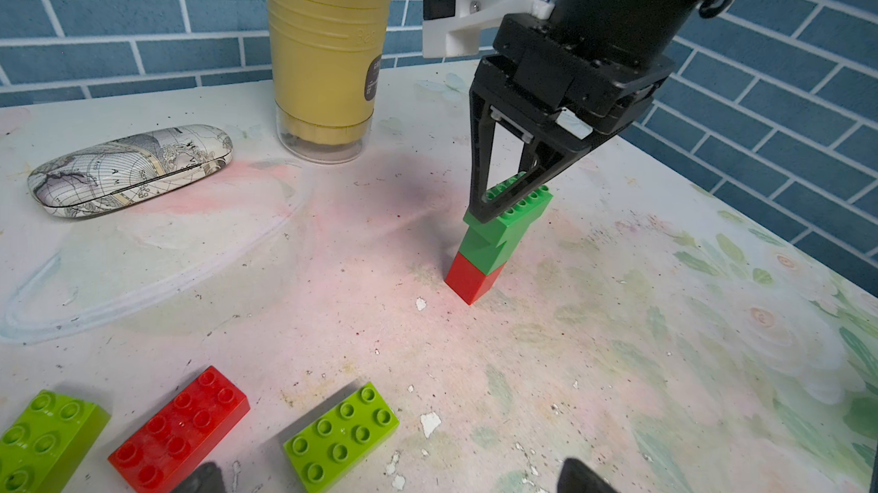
<question>Is the long green brick at (326, 449) displaced by at most 0.05 m from the gripper's pointing axis?
a: No
b: Yes</question>
<answer>a: No</answer>
<question>In terms of the image's left and right, which way does the long green brick at (326, 449) go to reach the lego at (160, 455)?
a: right
b: left</question>
<answer>b: left</answer>
<question>After the gripper moves 0.03 m in its pointing direction, are the fingertips beyond the point level with the lego at (160, 455)?
a: Yes
b: No</question>
<answer>b: No</answer>
